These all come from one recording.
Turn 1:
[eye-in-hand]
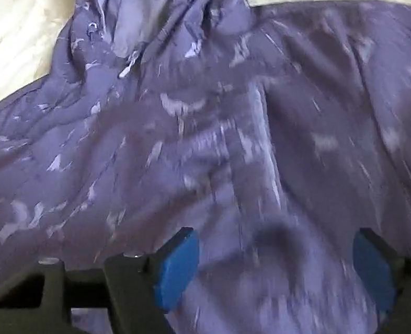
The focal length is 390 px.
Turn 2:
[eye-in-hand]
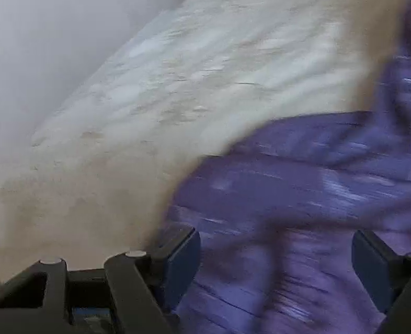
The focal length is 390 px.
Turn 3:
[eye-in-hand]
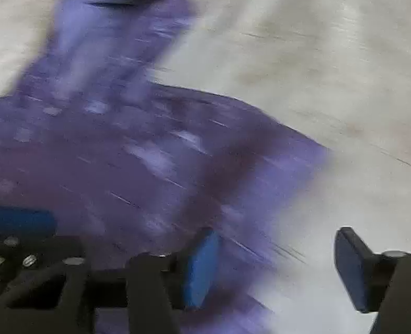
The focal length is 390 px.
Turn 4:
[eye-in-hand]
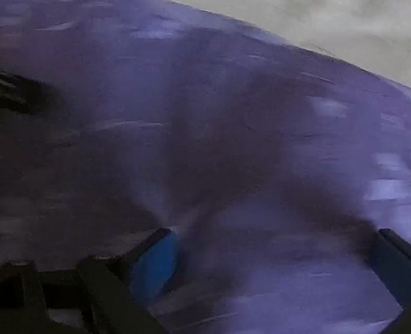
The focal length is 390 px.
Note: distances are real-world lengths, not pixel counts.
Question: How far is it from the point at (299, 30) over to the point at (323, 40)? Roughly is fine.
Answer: 22 millimeters

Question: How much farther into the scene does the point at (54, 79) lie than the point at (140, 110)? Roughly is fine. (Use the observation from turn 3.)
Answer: 85 millimeters

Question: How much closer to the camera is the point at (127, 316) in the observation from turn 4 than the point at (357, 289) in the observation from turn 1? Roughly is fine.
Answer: 75 millimeters

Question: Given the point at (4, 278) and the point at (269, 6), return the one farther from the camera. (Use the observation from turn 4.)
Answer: The point at (269, 6)

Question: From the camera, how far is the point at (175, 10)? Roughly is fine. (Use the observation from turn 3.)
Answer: 411 millimeters

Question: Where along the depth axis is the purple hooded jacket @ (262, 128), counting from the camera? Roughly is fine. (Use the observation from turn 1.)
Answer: 210 millimeters

